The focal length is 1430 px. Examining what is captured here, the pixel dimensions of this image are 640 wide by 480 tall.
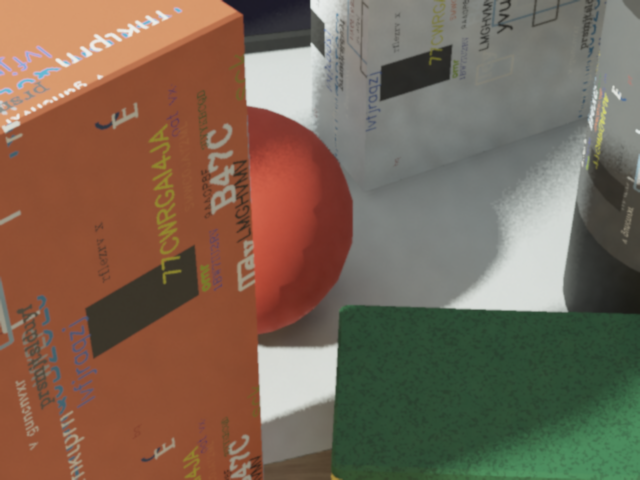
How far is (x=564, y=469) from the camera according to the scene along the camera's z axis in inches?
14.57

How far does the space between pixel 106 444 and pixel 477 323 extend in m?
0.127

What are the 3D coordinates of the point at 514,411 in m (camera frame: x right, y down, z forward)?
(0.052, 0.046, 0.384)

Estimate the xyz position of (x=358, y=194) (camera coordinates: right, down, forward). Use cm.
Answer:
(1.4, -1.6, 50.6)

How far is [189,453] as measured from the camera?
35.2 centimetres

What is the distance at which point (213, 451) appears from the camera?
1.180 ft

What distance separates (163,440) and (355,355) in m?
0.076

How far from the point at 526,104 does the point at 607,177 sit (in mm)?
109

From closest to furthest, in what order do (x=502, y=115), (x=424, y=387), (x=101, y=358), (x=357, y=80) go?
(x=101, y=358)
(x=424, y=387)
(x=357, y=80)
(x=502, y=115)

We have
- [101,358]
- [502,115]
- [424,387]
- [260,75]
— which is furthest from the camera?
[260,75]

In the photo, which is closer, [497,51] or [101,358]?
[101,358]

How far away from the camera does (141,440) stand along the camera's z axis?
335 millimetres

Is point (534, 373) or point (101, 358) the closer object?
point (101, 358)

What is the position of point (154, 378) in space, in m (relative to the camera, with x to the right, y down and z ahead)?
(-0.038, 0.032, 0.326)

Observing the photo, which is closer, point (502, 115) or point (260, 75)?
point (502, 115)

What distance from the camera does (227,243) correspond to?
31.9 centimetres

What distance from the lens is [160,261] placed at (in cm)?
30.6

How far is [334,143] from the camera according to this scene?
1.696ft

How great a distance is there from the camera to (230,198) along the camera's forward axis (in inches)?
12.24

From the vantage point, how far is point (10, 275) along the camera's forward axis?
0.906 feet

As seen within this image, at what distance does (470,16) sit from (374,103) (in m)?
0.043

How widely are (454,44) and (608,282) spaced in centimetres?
10.2

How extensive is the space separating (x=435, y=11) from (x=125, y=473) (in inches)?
7.95
